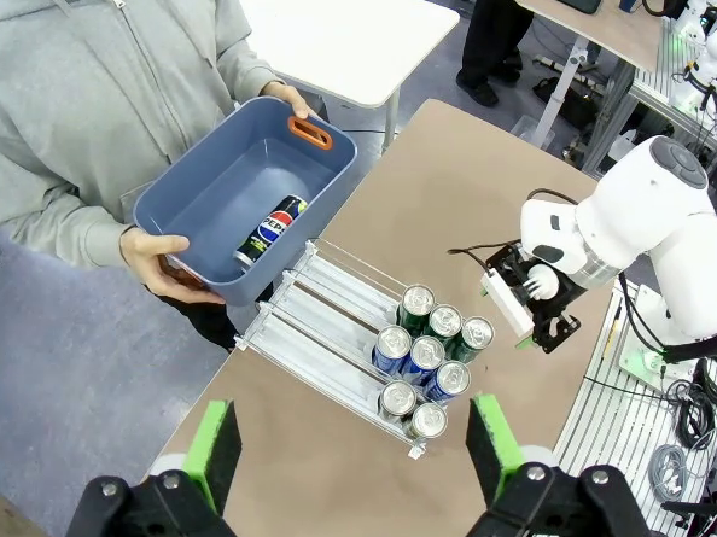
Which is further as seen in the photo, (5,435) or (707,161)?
(707,161)

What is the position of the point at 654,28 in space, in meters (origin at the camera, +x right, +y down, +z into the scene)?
(1.309, -1.059, 1.379)

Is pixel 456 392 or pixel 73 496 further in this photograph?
pixel 73 496

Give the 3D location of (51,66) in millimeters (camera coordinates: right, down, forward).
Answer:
(-367, -242, 386)

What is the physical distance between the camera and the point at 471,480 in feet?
2.211

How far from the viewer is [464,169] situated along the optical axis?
37.55 inches

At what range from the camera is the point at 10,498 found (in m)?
1.280

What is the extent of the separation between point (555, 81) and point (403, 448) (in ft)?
8.187

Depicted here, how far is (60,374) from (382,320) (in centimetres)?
160.8

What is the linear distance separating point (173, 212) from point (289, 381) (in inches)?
13.84

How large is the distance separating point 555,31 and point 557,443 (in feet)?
10.028

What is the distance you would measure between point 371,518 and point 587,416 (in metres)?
0.540

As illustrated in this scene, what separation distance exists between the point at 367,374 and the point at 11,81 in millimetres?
705

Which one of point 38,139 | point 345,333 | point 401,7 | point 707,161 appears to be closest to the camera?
point 38,139

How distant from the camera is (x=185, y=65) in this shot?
550 mm

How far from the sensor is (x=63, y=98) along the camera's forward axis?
1.365 ft

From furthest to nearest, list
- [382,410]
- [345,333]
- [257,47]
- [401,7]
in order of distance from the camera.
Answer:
1. [401,7]
2. [257,47]
3. [345,333]
4. [382,410]

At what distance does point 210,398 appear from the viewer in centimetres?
72.6

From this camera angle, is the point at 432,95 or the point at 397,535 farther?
the point at 432,95

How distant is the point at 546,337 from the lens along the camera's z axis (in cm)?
51.8

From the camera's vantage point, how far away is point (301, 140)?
0.654 m

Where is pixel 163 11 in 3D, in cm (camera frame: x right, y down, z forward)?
(-26.5, -35.2, 47.8)

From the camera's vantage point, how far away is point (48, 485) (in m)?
1.344
